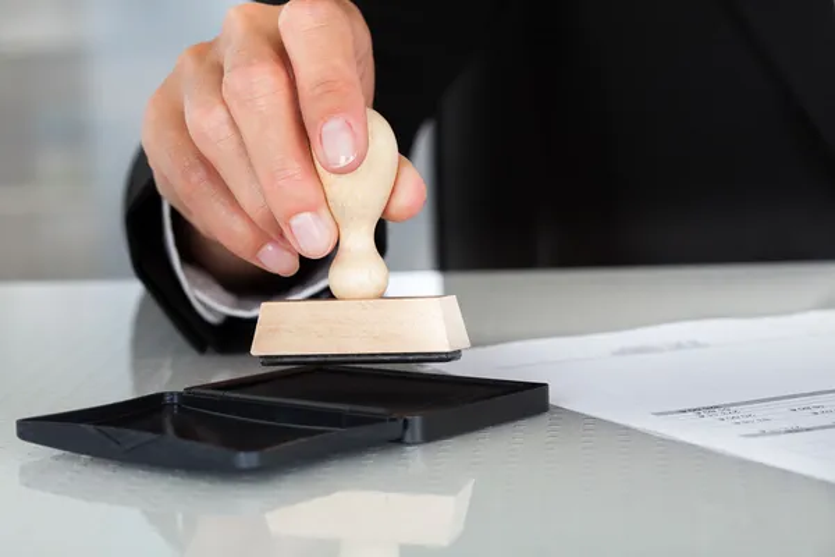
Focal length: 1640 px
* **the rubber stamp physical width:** 6.5 cm
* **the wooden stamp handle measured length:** 6.7 cm
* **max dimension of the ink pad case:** 16.4 cm
